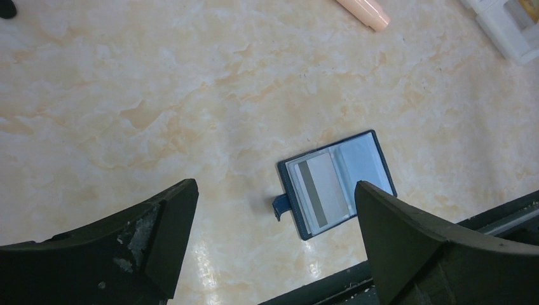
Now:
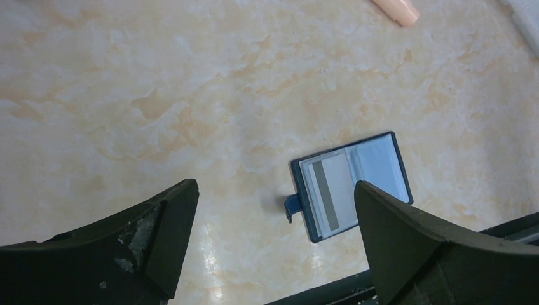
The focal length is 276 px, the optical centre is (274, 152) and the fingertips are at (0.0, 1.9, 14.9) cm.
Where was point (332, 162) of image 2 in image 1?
[317, 161]
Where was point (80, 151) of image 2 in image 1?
[71, 163]
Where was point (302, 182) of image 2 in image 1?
[290, 182]
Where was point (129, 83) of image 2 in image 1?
[118, 95]
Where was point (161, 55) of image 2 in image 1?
[148, 67]
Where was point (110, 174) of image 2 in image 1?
[102, 183]
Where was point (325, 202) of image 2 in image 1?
[312, 200]
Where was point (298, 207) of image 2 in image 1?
[286, 207]
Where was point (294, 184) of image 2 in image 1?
[282, 184]
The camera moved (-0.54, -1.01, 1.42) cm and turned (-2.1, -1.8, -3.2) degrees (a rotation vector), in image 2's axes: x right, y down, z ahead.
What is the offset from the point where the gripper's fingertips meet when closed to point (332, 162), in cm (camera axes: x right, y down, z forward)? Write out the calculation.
Match in image 1: (317, 161)
Lens distortion: small
Corrected for the turn = (317, 161) rotated by (2.1, 1.8, 3.2) degrees = (326, 154)
Parallax in y = 154 − 162 = -8 px, too small to triangulate
Depth ≈ 33.9 cm
Right of the camera = (x − centre x) × depth ÷ focal length = (332 − 274) × 33.9 ÷ 276 = 7.1 cm
Down from the camera = (y − centre y) × depth ÷ focal length = (162 − 152) × 33.9 ÷ 276 = 1.2 cm
From the fingertips = (right, down, depth) − fingertips = (7.1, 1.2, 33.9) − (0.0, 1.9, 14.9) = (7.1, -0.7, 19.0) cm
Would closing now pinch that exact spot? no
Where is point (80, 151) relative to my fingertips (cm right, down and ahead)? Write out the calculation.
Match in image 1: (71, 163)
Lens distortion: small
Corrected for the turn = (71, 163) rotated by (2.1, 1.8, 3.2) degrees = (84, 142)
Parallax in y = 142 − 151 = -9 px, too small to triangulate
Depth ≈ 27.1 cm
Right of the camera ≈ -19.3 cm
Down from the camera ≈ -0.1 cm
From the fingertips = (right, down, depth) − fingertips = (-19.3, -0.1, 27.1) − (0.0, 1.9, 14.9) = (-19.3, -2.0, 12.2) cm
Would closing now pinch that exact spot? no
